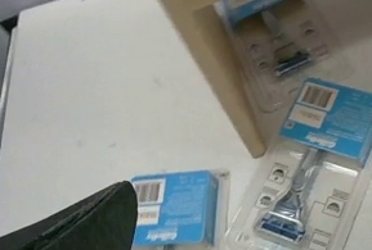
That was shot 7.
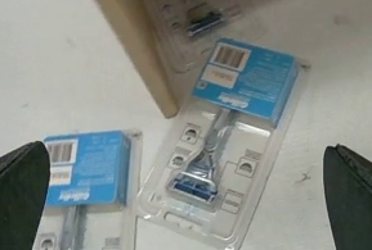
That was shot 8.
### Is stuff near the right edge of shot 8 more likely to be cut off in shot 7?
yes

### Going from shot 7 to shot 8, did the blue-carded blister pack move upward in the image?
yes

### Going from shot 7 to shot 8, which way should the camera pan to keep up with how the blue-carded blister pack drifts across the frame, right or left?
left

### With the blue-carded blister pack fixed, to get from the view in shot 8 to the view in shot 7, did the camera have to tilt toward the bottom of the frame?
no

